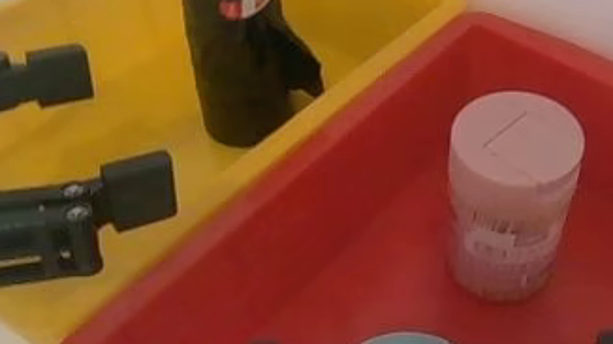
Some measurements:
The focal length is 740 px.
Estimate depth: the pink-lidded jar. (Unit: metres) Tell me briefly. The camera sees the pink-lidded jar at a depth of 0.269 metres.
Looking at the pink-lidded jar, how wide is it? (Unit: metres) Tell me briefly. The pink-lidded jar is approximately 0.045 metres in width.
